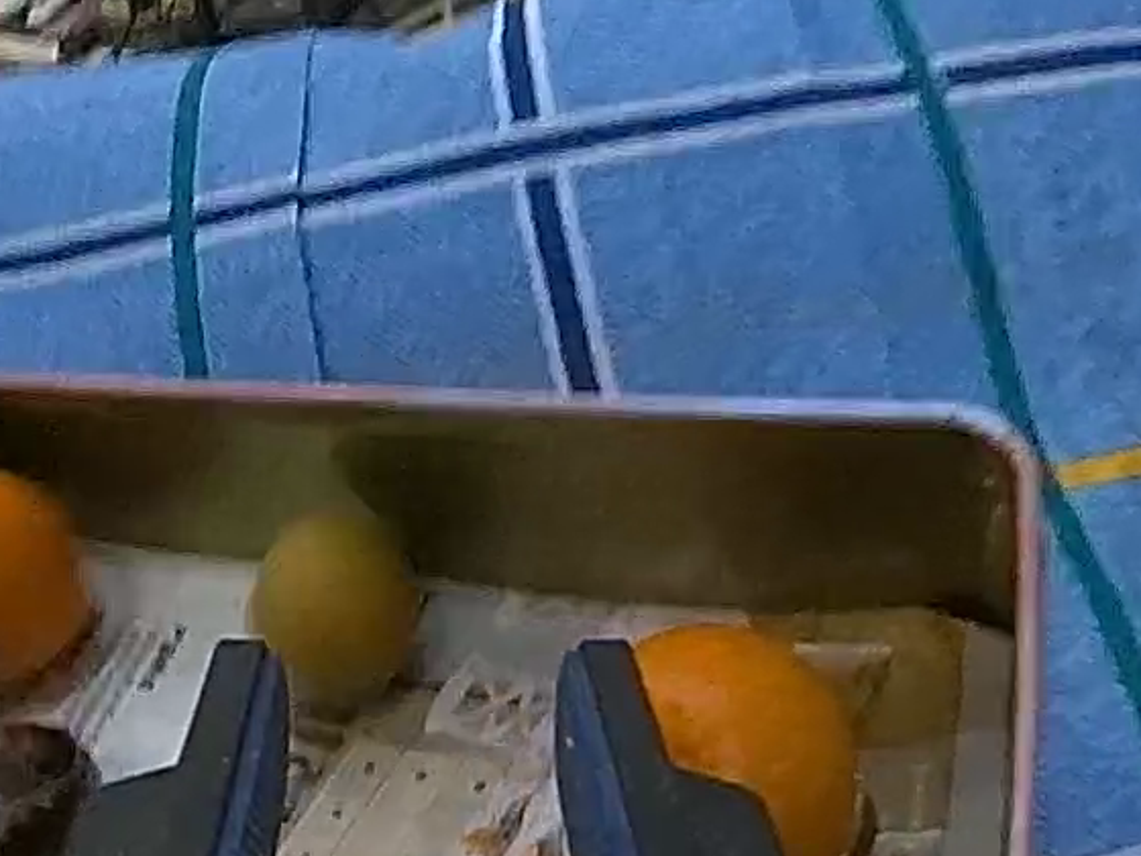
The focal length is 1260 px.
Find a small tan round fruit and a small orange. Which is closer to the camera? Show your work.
Small tan round fruit: pixel (333, 604), depth ~ 18.6 cm
Small orange: pixel (740, 704), depth ~ 13.9 cm
Compare the depths: 13.9 < 18.6
Closer to the camera: small orange
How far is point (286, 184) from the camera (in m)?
0.26
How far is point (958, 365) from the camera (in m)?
0.21
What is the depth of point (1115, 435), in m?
0.20
